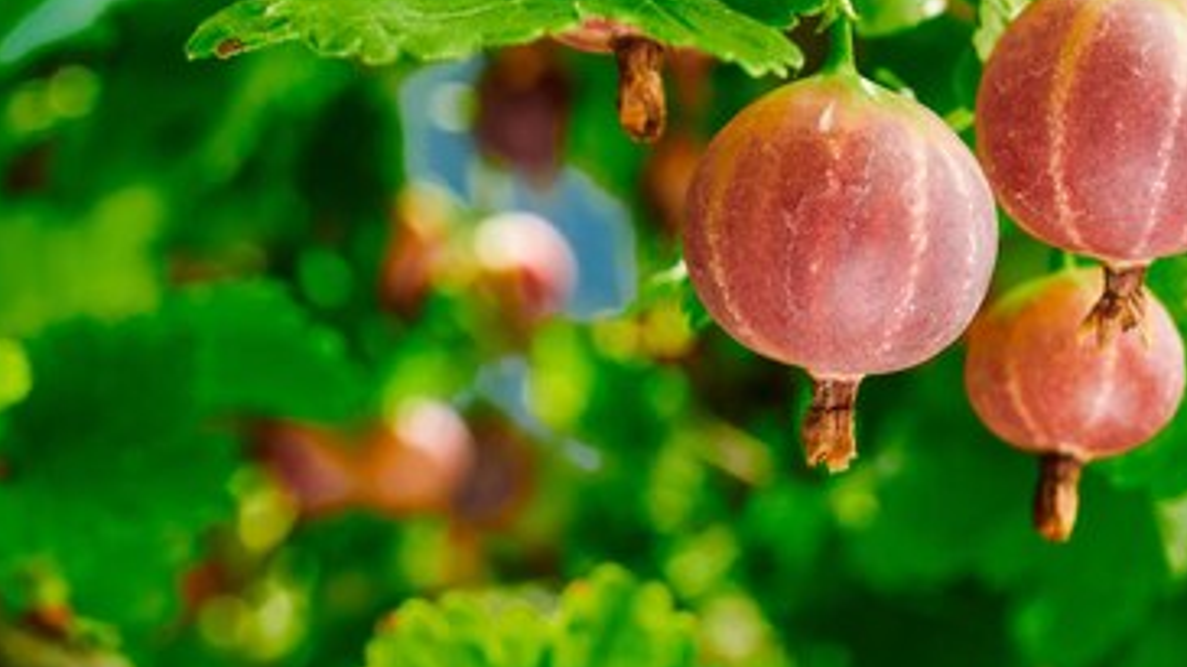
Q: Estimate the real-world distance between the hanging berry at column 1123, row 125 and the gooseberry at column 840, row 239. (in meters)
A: 0.020 m
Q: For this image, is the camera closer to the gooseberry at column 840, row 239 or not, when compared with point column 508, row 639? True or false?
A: true
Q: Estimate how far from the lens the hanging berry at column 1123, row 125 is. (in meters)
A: 0.197 m
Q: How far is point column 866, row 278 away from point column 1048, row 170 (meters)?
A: 0.014 m
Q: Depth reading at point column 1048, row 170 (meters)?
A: 0.199 m
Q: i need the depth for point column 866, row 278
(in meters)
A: 0.195 m
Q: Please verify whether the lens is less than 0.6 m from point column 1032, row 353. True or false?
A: true
